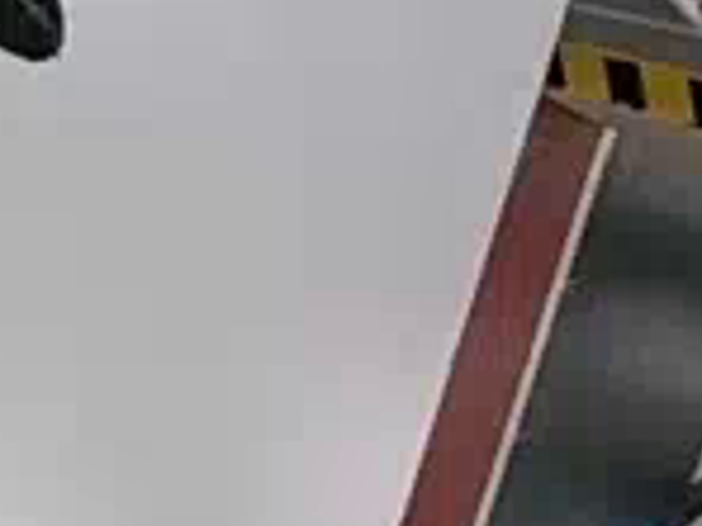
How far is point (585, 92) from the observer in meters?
2.19

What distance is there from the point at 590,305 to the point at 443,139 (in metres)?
3.07

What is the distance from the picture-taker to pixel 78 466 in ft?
1.17

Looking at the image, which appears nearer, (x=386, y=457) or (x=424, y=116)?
(x=424, y=116)

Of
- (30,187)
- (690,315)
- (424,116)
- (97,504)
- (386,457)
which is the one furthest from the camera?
(690,315)

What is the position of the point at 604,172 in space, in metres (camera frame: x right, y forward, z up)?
(0.801, 3.173, 0.280)

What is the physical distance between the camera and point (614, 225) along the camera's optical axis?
341.9 centimetres

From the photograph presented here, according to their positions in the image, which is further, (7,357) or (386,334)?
(386,334)

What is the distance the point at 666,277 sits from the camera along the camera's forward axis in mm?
4173

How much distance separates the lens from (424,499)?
2.80 metres

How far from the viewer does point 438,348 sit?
564 millimetres

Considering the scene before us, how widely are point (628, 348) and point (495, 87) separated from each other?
3712mm

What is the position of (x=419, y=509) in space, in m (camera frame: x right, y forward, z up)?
(0.194, 2.779, -0.678)

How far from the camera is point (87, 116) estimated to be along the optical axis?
31.3cm

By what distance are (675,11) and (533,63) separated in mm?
1621

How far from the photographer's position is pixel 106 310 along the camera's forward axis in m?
0.34

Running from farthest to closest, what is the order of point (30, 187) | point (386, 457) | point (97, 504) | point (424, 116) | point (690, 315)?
1. point (690, 315)
2. point (386, 457)
3. point (424, 116)
4. point (97, 504)
5. point (30, 187)

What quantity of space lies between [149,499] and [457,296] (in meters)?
0.23

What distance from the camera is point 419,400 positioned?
561 millimetres

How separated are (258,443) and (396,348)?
0.10m

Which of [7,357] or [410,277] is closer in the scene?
[7,357]

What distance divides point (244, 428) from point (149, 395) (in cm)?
6.6

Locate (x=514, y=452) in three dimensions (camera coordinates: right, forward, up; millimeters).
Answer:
(536, 3267, -618)
